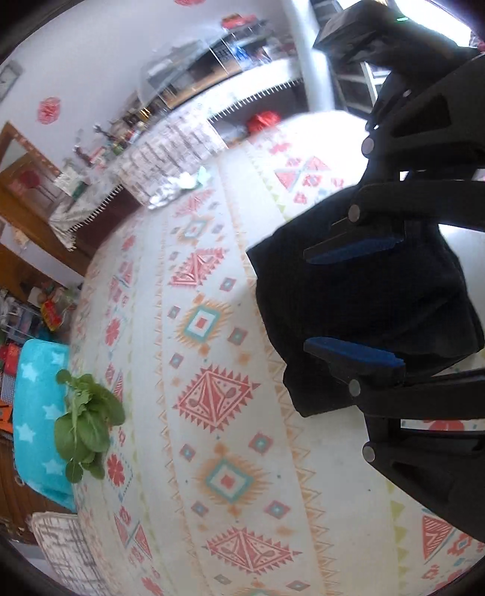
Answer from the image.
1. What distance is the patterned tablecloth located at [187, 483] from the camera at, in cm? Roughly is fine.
18 centimeters
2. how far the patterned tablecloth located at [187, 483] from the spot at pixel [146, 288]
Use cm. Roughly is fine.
31 centimeters
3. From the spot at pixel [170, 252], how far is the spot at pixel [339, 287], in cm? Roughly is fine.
31 centimeters
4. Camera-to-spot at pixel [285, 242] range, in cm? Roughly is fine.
19 centimeters
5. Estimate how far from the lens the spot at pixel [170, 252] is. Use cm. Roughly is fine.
38 centimeters
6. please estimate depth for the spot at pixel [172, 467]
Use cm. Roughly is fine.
20 centimeters
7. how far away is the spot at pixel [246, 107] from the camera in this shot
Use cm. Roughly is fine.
119 centimeters
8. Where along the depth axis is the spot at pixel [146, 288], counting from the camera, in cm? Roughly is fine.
37 centimeters
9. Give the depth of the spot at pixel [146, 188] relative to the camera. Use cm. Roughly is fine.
76 centimeters
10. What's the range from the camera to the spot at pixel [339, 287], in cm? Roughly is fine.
15 centimeters
